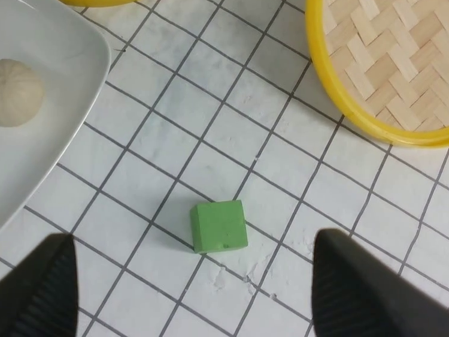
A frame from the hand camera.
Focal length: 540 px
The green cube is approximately 0.040 m in width.
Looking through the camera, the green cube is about 0.391 m away.
